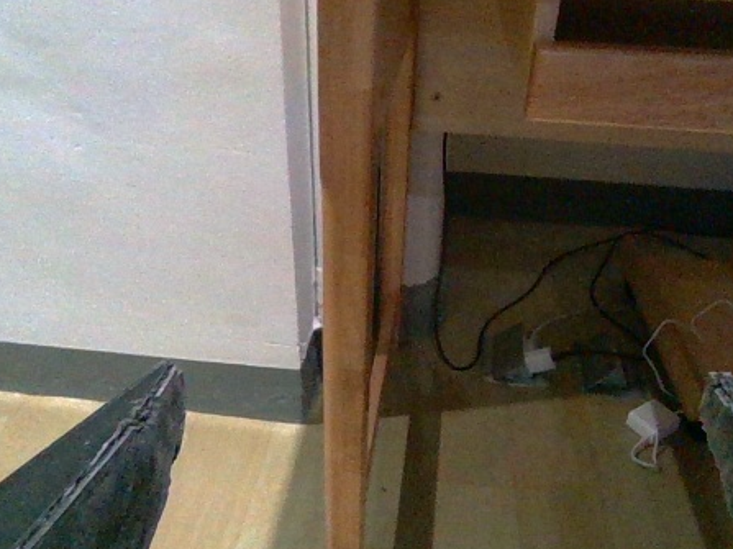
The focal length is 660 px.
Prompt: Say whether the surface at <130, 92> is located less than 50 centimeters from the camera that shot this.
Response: No

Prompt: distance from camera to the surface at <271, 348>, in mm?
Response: 937 millimeters from the camera.

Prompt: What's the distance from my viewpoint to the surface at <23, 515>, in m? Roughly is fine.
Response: The depth is 0.07 meters.

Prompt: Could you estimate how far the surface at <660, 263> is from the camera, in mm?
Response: It's roughly 1291 millimeters from the lens.

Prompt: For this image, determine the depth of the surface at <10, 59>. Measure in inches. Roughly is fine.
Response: Its depth is about 29 inches.

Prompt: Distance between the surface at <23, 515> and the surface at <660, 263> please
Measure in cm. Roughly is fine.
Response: I get 137 centimeters.

